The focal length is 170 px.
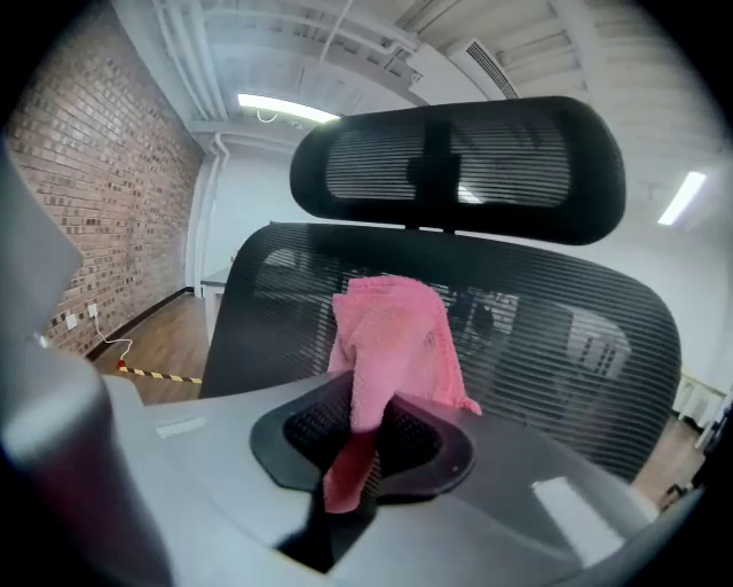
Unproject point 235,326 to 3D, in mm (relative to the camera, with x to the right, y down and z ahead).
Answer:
(-182, 49, 201)

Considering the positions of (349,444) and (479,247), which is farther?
(479,247)

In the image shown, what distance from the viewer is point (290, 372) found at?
0.538 feet

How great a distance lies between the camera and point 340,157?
0.582ft

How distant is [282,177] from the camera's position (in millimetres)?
2307

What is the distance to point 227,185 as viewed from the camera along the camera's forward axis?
1.953 meters

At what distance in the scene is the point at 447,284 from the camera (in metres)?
0.135

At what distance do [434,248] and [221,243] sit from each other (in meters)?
3.140

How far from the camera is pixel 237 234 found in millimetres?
2243

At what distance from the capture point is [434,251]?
0.146 meters

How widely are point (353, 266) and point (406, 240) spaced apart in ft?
0.189

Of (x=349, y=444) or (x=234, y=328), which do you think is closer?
(x=349, y=444)

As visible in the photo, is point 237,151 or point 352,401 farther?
point 237,151

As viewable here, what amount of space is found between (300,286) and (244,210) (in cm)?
298.6

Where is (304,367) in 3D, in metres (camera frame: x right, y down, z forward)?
(-0.065, 0.078, 0.161)

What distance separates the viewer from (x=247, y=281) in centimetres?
21.5

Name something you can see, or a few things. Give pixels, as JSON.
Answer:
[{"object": "pink cloth", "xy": [396, 338]}]

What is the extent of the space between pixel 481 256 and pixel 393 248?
3.13 inches
